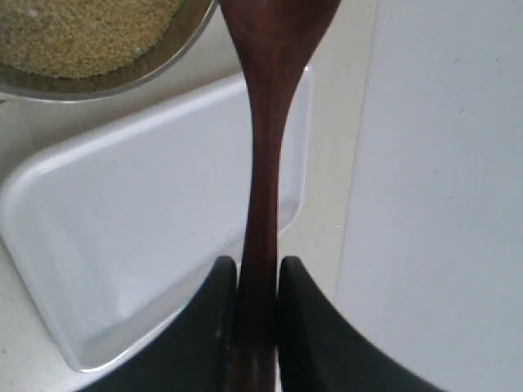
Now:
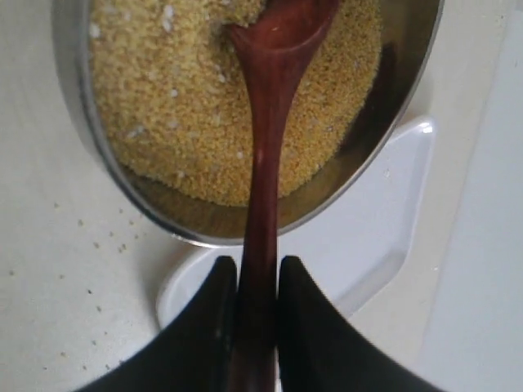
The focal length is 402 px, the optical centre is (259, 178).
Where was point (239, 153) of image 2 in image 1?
[31, 12]
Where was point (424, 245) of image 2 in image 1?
[321, 201]
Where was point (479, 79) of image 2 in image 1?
[357, 35]
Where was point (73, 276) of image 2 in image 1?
out of view
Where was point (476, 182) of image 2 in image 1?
[366, 141]
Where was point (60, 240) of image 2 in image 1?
out of view
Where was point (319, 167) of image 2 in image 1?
[140, 50]
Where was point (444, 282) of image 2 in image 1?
[348, 243]
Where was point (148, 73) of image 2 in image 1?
out of view
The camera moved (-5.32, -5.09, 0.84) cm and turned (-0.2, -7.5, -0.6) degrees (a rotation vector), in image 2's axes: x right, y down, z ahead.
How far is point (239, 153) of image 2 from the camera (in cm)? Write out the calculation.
Same point in image 1: (31, 12)
Lens distortion: small
Without the rotation = (31, 12) rotated by (0.2, 7.5, 0.6) degrees = (97, 19)
Disparity in x = 97 − 239 = -142 px
Pixels from centre = 97 − 259 = -162 px
Depth = (focal length × move right − pixels from centre × move ahead) / disparity = (402 × (-5.32) − (-162) × 0.84) / (-142) = (-2138.64 − (-136.08)) / (-142) = -2002.56 / (-142) = 14.1 cm
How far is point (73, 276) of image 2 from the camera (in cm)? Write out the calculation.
Same point in image 1: out of view, so can't triangulate
Estimated depth ≈ 18.0 cm
